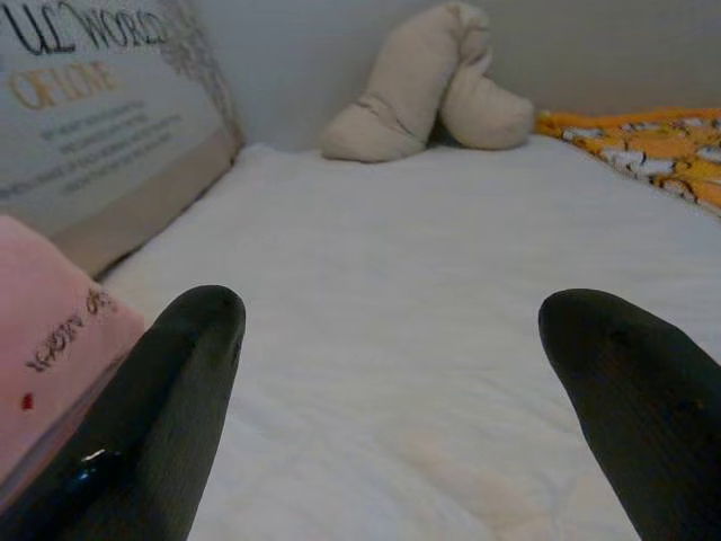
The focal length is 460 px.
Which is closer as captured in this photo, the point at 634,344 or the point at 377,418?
the point at 634,344

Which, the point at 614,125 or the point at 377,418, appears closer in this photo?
the point at 377,418

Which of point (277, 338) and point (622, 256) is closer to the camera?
point (277, 338)

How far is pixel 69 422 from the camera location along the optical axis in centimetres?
32.2

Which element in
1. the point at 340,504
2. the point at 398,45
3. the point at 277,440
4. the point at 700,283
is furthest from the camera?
the point at 398,45

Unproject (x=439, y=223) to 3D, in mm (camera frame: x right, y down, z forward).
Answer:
(112, -61, 644)

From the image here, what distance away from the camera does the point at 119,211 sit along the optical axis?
608mm

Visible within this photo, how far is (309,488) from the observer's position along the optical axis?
280mm

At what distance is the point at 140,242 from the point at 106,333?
32.4 cm

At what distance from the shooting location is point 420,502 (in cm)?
26.8

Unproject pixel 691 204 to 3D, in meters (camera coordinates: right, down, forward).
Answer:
(0.461, -0.088, 0.633)

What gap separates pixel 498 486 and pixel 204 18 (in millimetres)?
1101

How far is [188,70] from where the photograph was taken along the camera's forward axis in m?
0.897

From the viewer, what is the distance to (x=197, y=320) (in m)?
0.083

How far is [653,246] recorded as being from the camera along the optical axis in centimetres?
53.4

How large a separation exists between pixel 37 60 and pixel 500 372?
0.607 m

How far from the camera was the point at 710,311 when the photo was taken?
413 mm

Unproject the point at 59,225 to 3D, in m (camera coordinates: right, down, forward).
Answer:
(-0.331, -0.046, 0.500)

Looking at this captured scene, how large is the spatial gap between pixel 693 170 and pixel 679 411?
844mm

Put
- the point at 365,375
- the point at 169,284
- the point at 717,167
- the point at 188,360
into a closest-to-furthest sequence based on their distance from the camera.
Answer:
the point at 188,360, the point at 365,375, the point at 169,284, the point at 717,167

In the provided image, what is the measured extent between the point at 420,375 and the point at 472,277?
0.172m

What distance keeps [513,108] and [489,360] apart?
720mm

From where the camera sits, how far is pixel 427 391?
0.350 m
